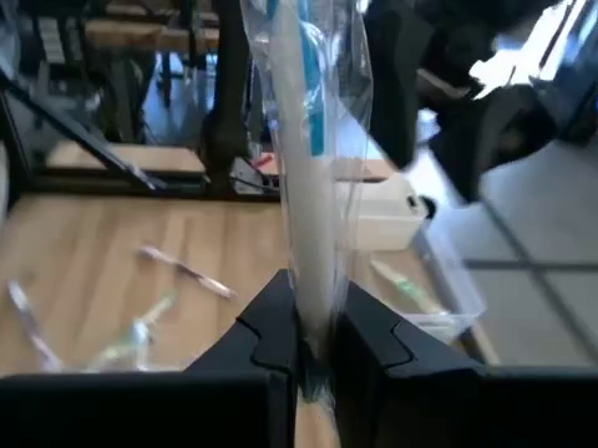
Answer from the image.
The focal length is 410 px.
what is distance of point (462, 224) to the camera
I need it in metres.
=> 2.24
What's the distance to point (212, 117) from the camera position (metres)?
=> 0.66
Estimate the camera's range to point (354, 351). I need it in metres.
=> 0.07
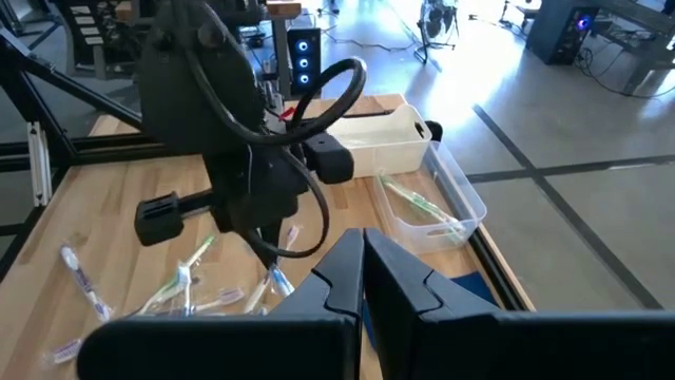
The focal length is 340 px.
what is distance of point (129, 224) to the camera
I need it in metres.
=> 0.58
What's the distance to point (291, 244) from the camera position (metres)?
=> 0.56
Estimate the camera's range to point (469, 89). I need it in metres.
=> 2.73
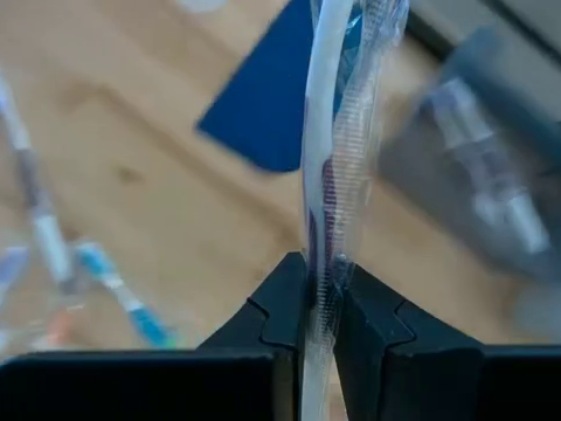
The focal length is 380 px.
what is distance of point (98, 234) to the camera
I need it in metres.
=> 0.30
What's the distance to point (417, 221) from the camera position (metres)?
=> 0.36
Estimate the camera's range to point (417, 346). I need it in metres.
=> 0.06
